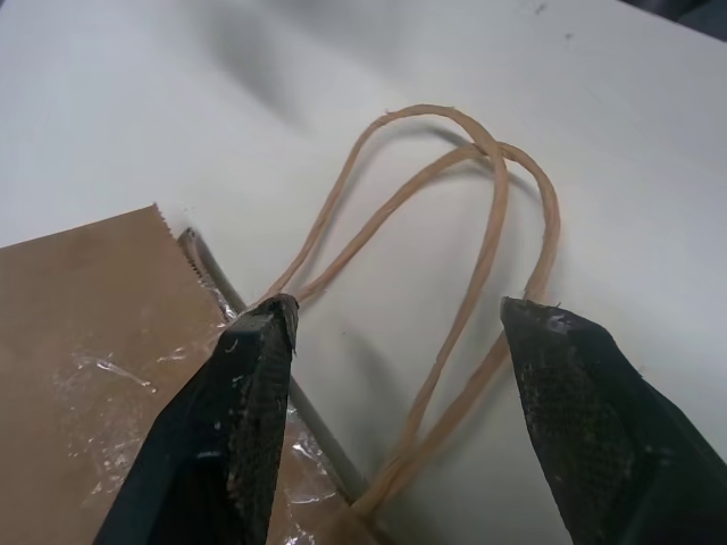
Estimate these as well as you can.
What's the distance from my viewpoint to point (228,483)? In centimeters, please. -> I'd say 6.1 centimeters.
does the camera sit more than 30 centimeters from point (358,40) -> no
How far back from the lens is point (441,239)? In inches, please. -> 5.2 inches.
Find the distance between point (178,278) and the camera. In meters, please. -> The camera is 0.159 meters from point (178,278).
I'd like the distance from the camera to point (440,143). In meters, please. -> It's about 0.139 meters away.
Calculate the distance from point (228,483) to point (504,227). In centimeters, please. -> Straight line: 9.4 centimeters.
